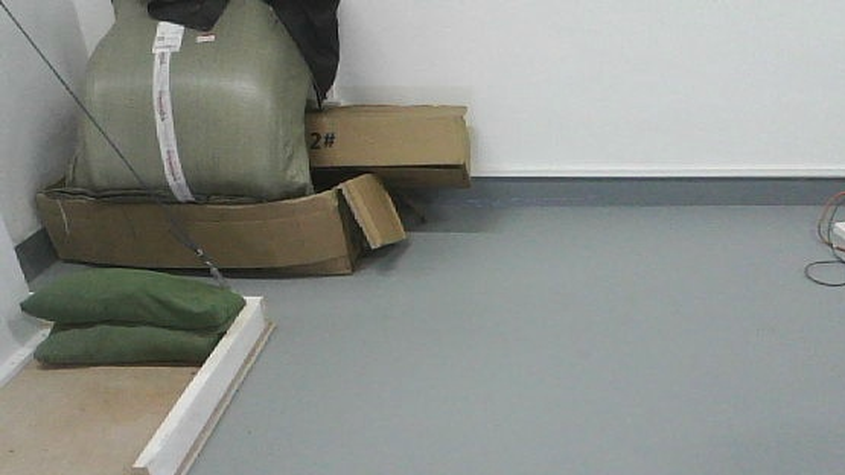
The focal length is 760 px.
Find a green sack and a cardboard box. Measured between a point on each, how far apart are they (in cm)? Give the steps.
Green sack: at (93, 296), depth ≈ 176.1 cm
Cardboard box: at (312, 235), depth ≈ 214.8 cm
Gap across the image ≈ 45.9 cm
Depth gap = 214.8 − 176.1 = 38.7 cm
Straight-line distance = √(gap across the image² + depth gap²) = √(45.9² + 38.7²) = 60.0 cm
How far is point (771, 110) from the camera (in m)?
2.45
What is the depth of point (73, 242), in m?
2.23
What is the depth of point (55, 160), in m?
2.37
